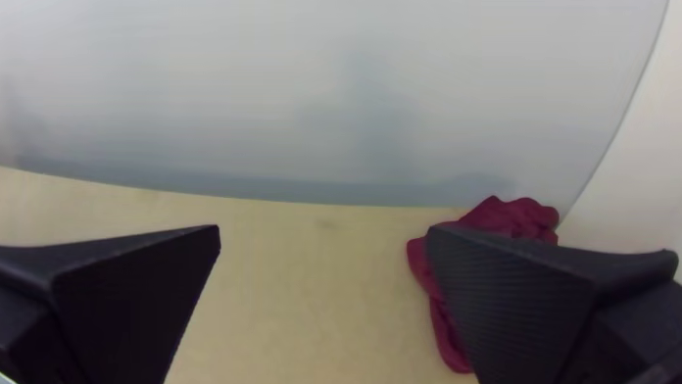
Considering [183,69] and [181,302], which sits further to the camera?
[183,69]

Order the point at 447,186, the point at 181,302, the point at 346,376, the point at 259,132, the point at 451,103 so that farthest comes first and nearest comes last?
the point at 447,186 → the point at 259,132 → the point at 451,103 → the point at 346,376 → the point at 181,302

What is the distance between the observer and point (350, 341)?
378 millimetres

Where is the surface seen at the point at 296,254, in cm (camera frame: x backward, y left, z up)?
(-45.7, 6.0, -8.6)

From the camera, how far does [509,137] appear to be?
574 mm

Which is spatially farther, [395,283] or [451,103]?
[451,103]

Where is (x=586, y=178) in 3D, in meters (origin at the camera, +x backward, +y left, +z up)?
(-0.659, -0.596, 0.011)

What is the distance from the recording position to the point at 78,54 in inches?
17.50

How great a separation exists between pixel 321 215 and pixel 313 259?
0.255ft

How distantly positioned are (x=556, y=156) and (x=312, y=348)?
597mm

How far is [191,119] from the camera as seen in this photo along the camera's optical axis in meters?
0.555

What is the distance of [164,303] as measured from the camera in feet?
0.238

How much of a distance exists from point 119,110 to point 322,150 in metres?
0.412

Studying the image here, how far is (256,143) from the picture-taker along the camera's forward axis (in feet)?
1.954

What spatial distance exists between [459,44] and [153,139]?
58.4 cm

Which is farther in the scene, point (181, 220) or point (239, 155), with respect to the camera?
point (239, 155)

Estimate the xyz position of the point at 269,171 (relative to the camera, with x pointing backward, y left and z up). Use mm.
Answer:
(-646, 138, 38)

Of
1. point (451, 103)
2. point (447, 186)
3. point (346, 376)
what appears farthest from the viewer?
point (447, 186)

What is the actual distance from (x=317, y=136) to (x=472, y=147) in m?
0.287

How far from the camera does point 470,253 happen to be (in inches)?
3.29

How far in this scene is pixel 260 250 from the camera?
1.503 feet

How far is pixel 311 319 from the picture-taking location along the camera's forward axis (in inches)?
15.54

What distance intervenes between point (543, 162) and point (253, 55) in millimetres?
600
